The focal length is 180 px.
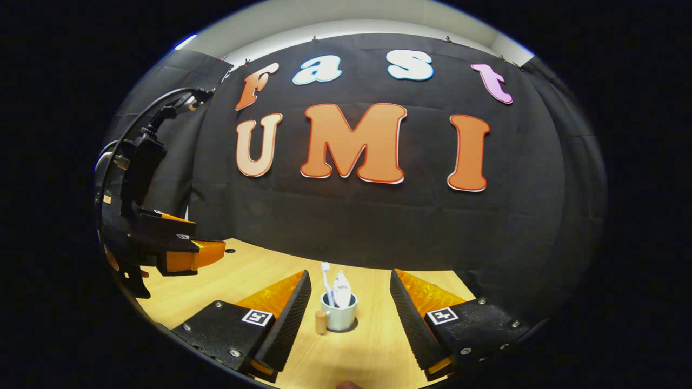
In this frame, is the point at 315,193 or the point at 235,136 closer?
the point at 315,193

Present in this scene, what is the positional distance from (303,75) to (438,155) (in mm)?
694

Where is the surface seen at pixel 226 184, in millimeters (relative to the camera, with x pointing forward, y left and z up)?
(708, 607, 85)

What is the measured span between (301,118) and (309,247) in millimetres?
577

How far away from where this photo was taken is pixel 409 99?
1.579ft

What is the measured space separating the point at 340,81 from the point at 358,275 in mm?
827

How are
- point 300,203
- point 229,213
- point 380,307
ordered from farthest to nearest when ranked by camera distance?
point 229,213, point 300,203, point 380,307

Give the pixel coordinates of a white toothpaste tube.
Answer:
(341, 289)

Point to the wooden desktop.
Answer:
(373, 346)

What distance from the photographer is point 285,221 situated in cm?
66.0

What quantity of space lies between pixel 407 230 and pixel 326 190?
324 mm

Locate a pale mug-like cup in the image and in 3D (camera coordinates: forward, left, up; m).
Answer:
[340,319], at (0.253, 0.012, -0.258)

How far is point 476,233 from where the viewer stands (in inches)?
19.06

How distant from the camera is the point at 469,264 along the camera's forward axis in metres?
0.50

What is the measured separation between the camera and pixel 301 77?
0.57 metres

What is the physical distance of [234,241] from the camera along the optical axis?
69.2 cm

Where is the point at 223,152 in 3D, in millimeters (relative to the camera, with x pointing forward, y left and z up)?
(689, 637, 273)

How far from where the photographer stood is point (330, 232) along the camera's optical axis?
2.033 ft

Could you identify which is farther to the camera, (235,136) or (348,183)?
(235,136)

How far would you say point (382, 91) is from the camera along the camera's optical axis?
50.0 cm
